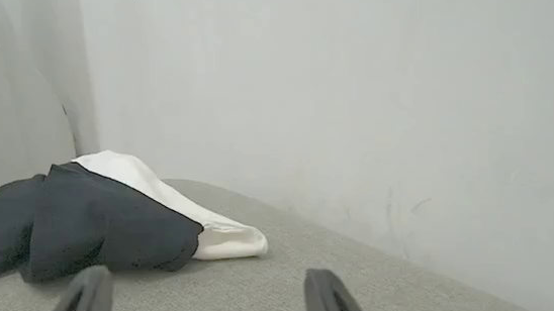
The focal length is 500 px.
**nearer the camera? the spot at (110, 99) or the spot at (194, 44)
Format: JSON**
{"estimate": "spot at (194, 44)"}

**Can you tell how far the spot at (215, 71) is from the camera (cm)? Format: JSON**
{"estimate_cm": 77.1}

**Does the camera see the spot at (232, 11) from a shorter distance than the spot at (287, 227)? Format: JSON**
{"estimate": false}

**quick q: the spot at (356, 139) under 30 centimeters from the cam? Format: JSON**
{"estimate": false}

